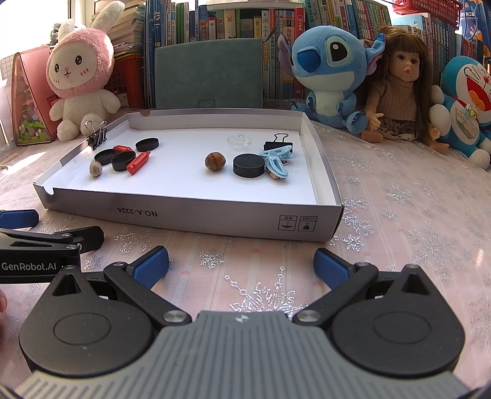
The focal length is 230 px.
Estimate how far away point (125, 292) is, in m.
0.066
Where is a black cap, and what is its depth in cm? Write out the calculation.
Pixel: (248, 165)
Edge pixels: (233, 165), (264, 165)
Apparent size = 264 − 233 = 31 px
Physical size ≈ 3.2 cm
Depth = focal length × physical size / apparent size = 230 × 3.2 / 31 = 23.7 cm
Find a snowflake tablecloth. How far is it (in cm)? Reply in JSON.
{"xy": [414, 214], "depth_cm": 18.8}
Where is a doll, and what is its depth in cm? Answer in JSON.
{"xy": [399, 89], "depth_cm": 31.6}
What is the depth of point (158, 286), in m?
0.134
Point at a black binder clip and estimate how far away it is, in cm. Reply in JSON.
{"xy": [277, 144], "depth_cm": 26.5}
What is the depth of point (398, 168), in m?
0.261
